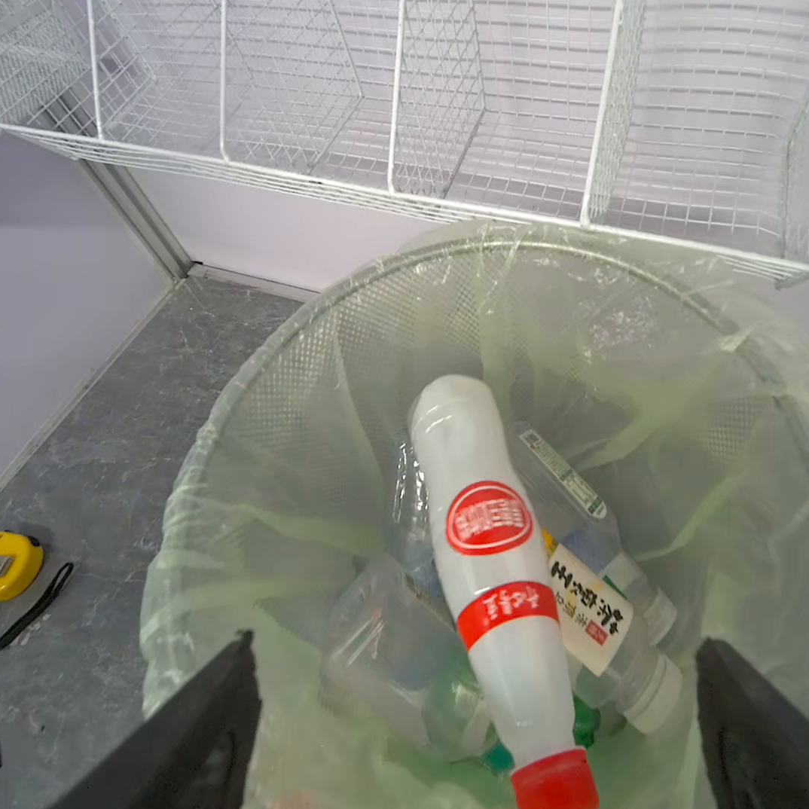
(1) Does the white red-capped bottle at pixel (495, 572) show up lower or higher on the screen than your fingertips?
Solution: higher
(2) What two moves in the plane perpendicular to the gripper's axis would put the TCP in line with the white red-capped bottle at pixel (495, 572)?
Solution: right by 0.2 in, down by 2.8 in
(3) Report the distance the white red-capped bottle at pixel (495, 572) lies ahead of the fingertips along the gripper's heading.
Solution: ~3.7 in
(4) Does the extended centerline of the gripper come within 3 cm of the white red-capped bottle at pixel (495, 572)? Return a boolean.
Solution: false
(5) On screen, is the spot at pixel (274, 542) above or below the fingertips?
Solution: above
